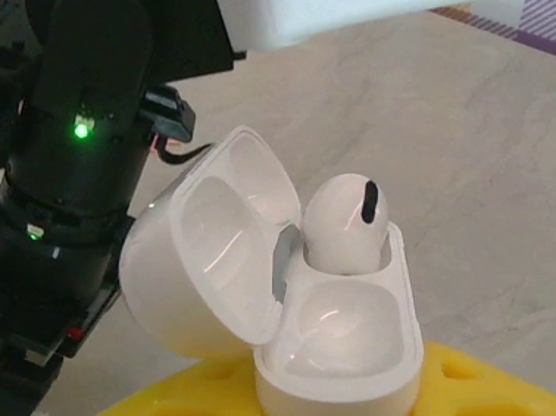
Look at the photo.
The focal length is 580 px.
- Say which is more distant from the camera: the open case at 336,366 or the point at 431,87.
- the point at 431,87
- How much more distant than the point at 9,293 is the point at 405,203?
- 219 mm
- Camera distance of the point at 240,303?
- 72 mm
